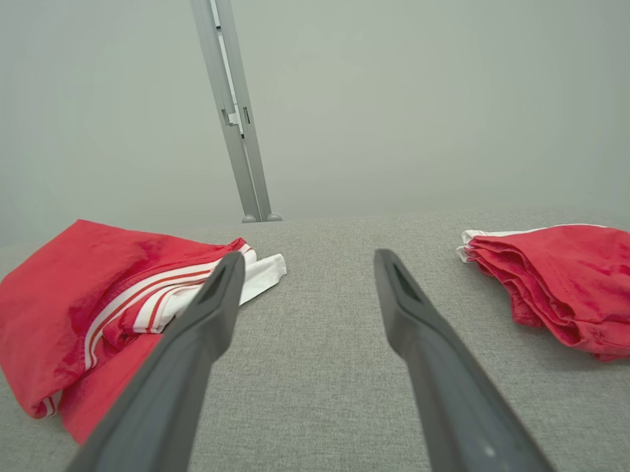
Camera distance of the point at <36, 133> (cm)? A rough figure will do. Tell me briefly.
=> About 79cm from the camera.
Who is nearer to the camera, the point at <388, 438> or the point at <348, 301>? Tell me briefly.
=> The point at <388, 438>, I think.
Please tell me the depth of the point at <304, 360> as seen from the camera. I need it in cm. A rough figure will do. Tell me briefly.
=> I'd say 25cm.
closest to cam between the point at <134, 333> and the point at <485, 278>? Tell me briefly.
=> It's the point at <134, 333>.
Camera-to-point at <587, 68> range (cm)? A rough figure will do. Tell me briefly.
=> 62cm from the camera.
